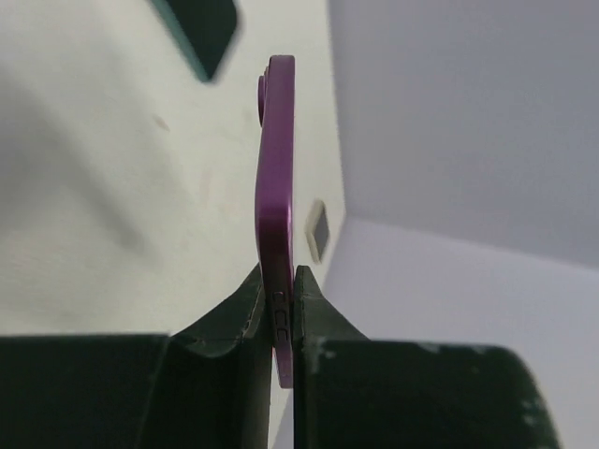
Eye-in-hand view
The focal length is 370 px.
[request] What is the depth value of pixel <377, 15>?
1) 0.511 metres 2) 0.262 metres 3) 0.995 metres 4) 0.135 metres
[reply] 1
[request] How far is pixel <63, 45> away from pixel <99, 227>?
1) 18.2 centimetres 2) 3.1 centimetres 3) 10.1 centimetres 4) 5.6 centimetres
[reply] 3
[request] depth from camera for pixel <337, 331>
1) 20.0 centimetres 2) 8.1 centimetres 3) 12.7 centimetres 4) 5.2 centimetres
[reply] 2
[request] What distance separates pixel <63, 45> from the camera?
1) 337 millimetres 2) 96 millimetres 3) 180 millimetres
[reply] 3
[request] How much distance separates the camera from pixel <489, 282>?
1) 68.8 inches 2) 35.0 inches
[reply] 2
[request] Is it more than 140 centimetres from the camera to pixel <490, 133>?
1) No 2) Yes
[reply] 1
